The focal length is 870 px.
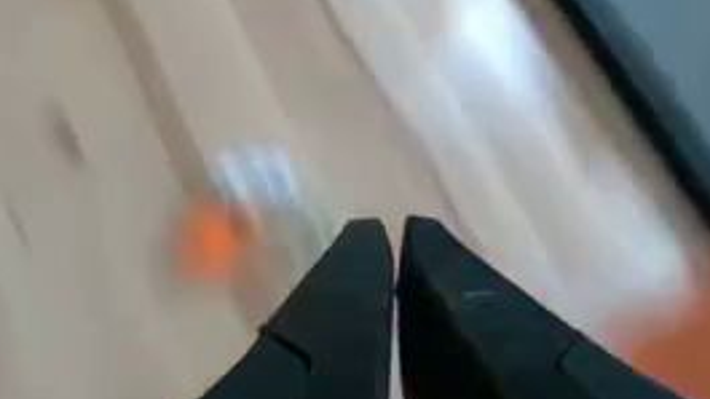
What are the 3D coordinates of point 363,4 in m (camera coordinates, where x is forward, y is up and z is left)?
(0.422, 0.096, -0.004)

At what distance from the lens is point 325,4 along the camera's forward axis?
16.24 inches

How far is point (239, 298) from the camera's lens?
326 mm

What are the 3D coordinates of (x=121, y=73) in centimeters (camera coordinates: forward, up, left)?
(35.0, 5.2, 9.5)

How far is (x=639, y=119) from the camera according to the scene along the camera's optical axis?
0.45m

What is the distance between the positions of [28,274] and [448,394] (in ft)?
0.81

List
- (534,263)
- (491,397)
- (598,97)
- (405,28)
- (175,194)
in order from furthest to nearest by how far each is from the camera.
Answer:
(598,97) → (405,28) → (534,263) → (175,194) → (491,397)

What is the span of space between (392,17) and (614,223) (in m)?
0.14

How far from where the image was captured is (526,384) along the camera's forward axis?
0.07 m

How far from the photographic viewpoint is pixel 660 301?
40.5 centimetres

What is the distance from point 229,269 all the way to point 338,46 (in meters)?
0.13

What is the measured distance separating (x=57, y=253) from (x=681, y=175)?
302 millimetres

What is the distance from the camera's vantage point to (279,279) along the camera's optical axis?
336mm

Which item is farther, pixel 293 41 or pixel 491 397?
pixel 293 41

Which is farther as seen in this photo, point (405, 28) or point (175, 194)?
point (405, 28)

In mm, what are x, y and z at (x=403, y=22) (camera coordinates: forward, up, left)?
(426, 88, -24)

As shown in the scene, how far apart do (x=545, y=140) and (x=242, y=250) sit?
0.17 metres

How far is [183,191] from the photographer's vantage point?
1.104 feet

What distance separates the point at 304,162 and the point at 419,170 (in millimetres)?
54

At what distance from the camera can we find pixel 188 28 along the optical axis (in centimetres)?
37.4

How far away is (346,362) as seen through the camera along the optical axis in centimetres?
7.1

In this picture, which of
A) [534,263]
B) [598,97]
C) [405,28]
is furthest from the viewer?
[598,97]
